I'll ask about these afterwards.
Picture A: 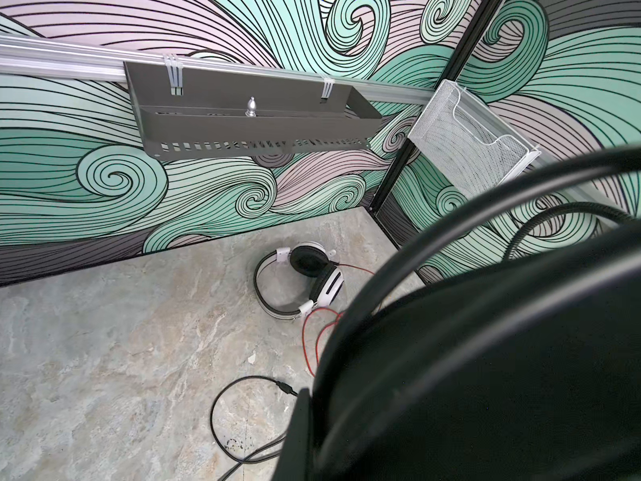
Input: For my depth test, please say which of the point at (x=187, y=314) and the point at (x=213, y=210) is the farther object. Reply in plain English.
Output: The point at (x=213, y=210), I'd say.
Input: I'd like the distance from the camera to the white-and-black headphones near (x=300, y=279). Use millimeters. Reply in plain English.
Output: 710 mm from the camera.
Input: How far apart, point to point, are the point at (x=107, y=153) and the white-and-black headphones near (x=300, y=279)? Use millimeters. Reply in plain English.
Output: Roughly 464 mm in a straight line.
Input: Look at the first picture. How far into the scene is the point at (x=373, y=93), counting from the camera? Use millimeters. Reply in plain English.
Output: Close to 632 mm.
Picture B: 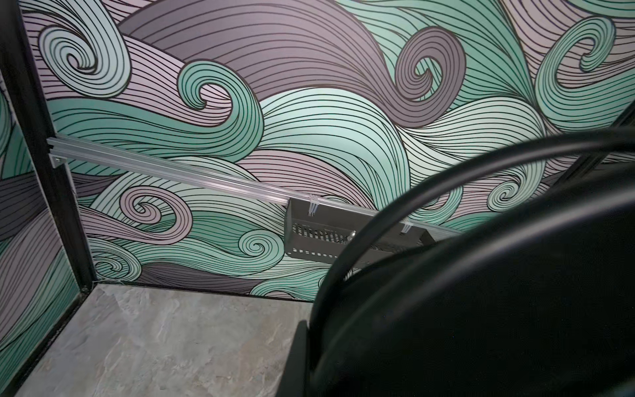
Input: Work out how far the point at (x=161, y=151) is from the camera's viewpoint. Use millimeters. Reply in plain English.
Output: That's 483 mm.
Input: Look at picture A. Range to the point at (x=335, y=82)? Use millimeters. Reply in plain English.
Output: Approximately 551 mm.
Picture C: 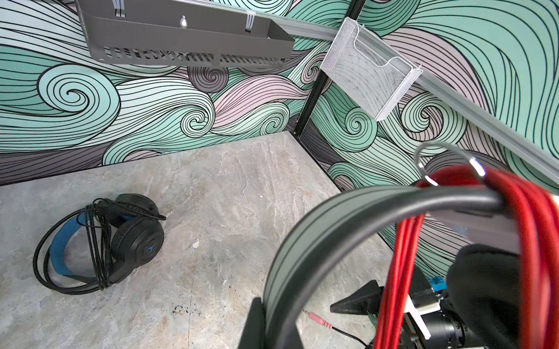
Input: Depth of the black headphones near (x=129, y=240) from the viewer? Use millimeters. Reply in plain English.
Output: The depth is 398 mm.
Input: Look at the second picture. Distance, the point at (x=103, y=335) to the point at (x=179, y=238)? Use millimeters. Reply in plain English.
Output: Just about 265 mm.
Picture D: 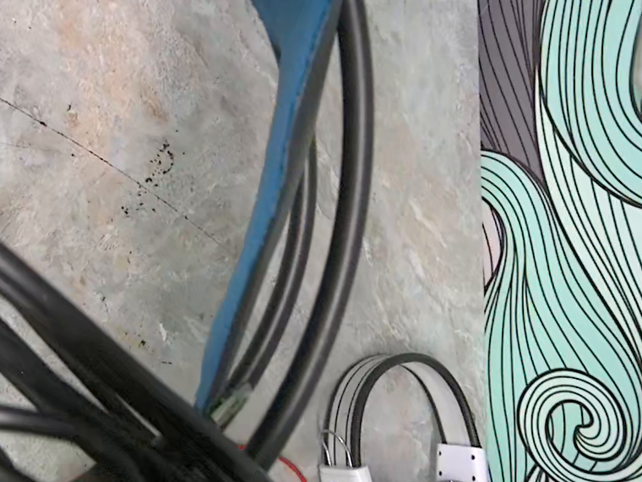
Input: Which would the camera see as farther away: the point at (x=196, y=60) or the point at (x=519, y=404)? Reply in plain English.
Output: I think the point at (x=519, y=404).
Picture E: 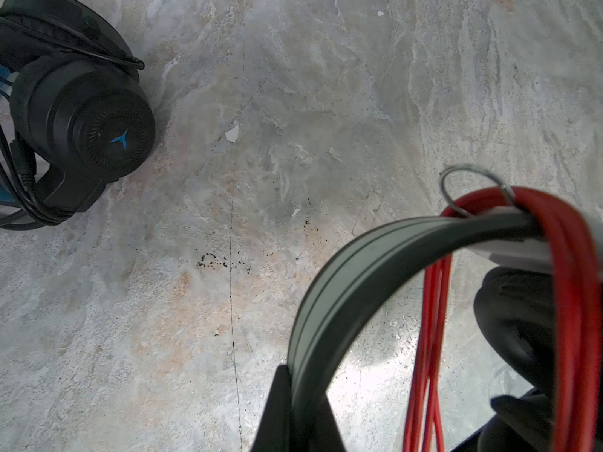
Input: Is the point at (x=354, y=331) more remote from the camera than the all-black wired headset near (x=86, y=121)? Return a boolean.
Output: False
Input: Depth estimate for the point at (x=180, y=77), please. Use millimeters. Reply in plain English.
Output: It's about 300 mm away.
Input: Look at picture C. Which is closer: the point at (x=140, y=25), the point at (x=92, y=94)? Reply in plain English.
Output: Should be the point at (x=140, y=25).
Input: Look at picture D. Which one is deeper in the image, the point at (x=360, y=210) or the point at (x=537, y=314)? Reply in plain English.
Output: The point at (x=537, y=314) is the more distant one.
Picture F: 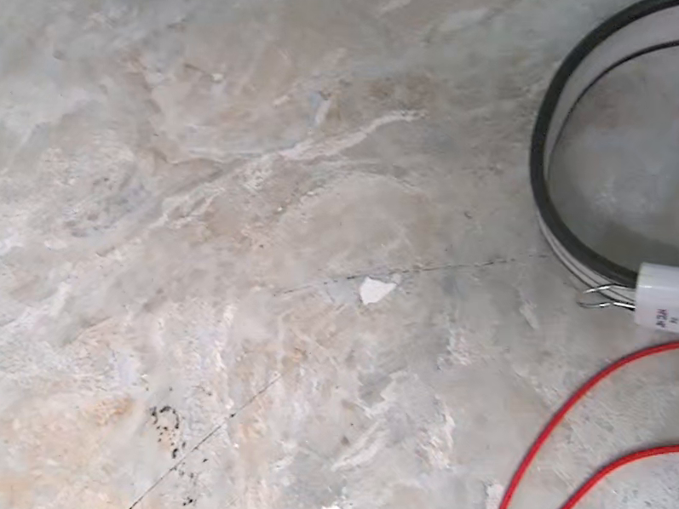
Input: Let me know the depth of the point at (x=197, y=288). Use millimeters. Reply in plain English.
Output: Estimated at 355 mm.
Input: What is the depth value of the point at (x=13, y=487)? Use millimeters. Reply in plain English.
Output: It's about 335 mm away.
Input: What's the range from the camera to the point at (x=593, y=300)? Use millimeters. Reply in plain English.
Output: I'd estimate 300 mm.
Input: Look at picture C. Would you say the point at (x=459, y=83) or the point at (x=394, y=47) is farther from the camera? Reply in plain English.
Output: The point at (x=394, y=47) is the more distant one.
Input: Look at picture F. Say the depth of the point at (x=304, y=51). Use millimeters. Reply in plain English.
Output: Approximately 401 mm.
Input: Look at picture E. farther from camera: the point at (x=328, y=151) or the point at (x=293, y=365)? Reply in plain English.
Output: The point at (x=328, y=151), it's more distant.
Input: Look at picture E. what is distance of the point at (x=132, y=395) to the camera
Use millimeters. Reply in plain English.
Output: It's roughly 243 mm from the lens.
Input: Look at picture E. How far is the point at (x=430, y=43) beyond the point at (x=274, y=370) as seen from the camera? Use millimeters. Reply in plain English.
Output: That's about 83 mm.
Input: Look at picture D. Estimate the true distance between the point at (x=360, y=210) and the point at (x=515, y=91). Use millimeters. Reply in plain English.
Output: Roughly 640 mm in a straight line.
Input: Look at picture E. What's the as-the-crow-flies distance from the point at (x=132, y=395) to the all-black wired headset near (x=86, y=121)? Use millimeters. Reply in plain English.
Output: Just about 239 mm.
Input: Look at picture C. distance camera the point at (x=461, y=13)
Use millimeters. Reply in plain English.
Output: The depth is 569 mm.
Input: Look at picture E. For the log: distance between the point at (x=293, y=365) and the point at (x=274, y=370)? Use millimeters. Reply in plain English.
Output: I'd say 213 mm.
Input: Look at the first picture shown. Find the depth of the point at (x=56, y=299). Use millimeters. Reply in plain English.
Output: The point at (x=56, y=299) sits about 511 mm away.
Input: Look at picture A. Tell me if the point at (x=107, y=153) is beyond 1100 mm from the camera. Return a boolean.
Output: False
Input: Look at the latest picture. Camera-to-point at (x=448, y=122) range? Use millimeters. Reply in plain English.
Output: Roughly 357 mm.
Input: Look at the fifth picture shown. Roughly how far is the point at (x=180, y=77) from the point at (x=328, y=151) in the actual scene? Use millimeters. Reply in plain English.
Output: My estimate is 193 mm.
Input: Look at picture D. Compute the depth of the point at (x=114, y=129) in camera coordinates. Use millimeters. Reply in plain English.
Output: About 345 mm.
